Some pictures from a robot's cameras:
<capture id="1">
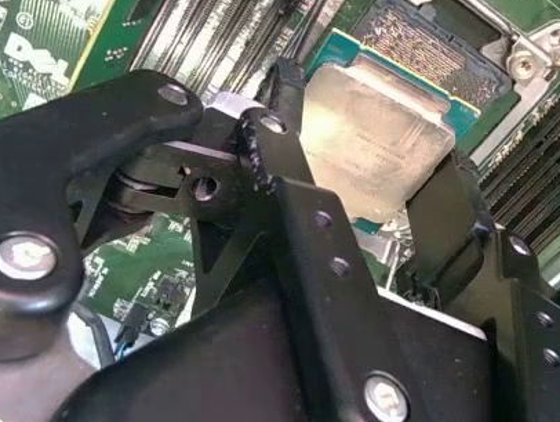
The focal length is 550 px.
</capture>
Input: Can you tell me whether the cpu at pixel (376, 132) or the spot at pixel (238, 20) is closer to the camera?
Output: the cpu at pixel (376, 132)
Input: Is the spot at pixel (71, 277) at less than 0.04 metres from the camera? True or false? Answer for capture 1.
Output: false
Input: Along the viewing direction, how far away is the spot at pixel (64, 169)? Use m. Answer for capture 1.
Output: roughly 0.077 metres
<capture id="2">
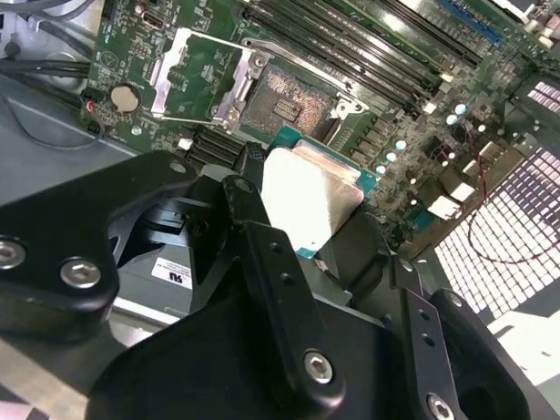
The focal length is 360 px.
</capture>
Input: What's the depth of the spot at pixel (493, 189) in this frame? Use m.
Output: roughly 0.275 metres
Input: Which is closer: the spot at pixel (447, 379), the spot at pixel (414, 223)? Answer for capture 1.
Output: the spot at pixel (447, 379)
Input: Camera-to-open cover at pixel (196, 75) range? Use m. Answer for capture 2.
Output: roughly 0.267 metres
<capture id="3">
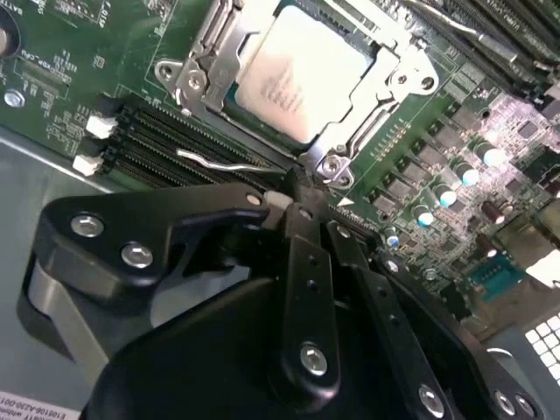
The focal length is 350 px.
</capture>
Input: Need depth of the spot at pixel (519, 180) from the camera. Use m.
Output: roughly 0.170 metres
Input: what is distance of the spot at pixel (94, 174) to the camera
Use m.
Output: roughly 0.168 metres
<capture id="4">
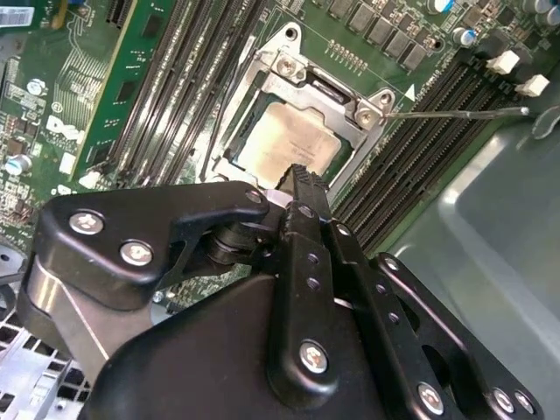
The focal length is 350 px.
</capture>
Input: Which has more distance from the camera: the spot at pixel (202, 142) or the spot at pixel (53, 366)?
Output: the spot at pixel (53, 366)
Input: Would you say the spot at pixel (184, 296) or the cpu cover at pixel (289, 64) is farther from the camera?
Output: the spot at pixel (184, 296)
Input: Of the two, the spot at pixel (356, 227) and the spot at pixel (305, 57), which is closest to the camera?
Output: the spot at pixel (305, 57)
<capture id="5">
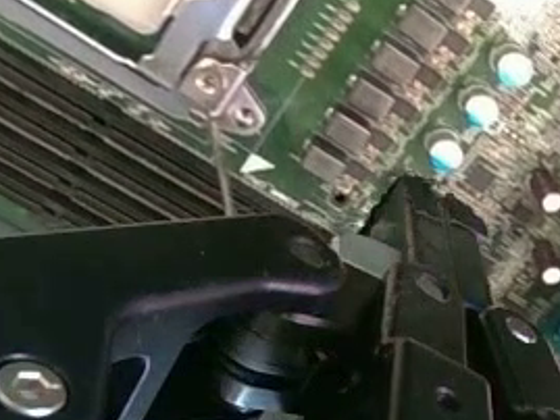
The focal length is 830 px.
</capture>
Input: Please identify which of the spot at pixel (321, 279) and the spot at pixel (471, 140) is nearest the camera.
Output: the spot at pixel (321, 279)
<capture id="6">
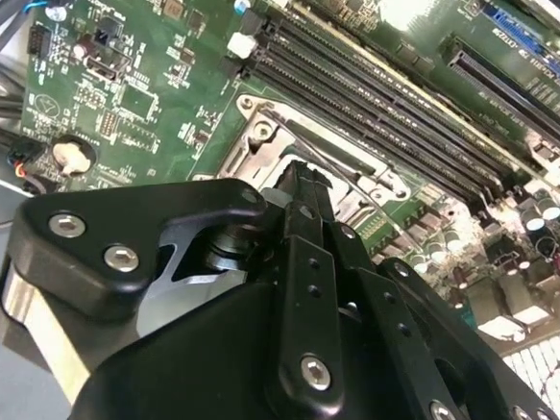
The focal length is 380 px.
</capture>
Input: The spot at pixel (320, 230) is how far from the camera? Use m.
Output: roughly 0.114 metres
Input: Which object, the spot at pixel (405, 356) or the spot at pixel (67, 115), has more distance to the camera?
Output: the spot at pixel (67, 115)
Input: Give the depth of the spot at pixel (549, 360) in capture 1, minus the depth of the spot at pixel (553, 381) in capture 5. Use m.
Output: -0.025 metres
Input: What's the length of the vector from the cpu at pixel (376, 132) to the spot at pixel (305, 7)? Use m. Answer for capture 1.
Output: roughly 0.048 metres
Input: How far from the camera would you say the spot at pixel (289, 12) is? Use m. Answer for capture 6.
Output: roughly 0.146 metres
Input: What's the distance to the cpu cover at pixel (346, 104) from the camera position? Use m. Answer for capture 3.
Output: roughly 0.144 metres
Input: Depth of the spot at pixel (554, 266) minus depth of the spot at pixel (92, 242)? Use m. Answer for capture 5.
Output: roughly 0.116 metres
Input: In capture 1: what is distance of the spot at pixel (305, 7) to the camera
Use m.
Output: roughly 0.159 metres
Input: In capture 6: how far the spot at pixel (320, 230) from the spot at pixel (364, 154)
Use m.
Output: roughly 0.087 metres
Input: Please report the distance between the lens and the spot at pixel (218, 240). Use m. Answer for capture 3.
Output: roughly 0.105 metres
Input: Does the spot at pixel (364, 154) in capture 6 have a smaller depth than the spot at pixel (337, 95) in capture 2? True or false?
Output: true
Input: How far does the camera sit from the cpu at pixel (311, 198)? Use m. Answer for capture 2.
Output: roughly 0.144 metres
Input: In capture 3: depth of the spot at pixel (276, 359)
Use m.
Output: roughly 0.062 metres
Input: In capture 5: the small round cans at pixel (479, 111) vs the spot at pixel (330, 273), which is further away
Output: the small round cans at pixel (479, 111)
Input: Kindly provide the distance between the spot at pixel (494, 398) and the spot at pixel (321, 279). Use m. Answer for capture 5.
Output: roughly 0.027 metres
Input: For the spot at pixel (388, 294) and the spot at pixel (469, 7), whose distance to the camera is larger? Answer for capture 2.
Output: the spot at pixel (469, 7)
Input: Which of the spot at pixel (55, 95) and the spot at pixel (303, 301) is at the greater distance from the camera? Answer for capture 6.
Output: the spot at pixel (55, 95)
